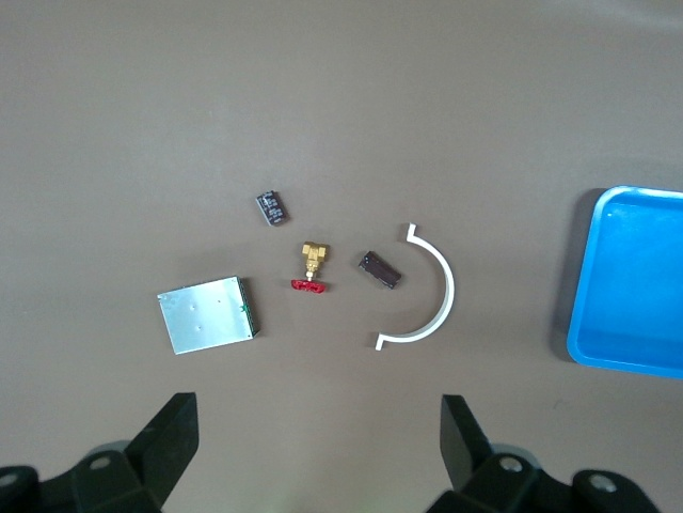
**At what distance from the camera does the spot at (83, 471) appear?**
101 mm

**How far off is the spot at (390, 254) from whoever took this picture?**
634 mm

**What's the camera's distance to the spot at (537, 419)?**
652 mm

**Find the distance between the spot at (476, 210) and the camera.**
616 mm

**How far away does the spot at (613, 265) sit from the point where this was shot?**
609 mm

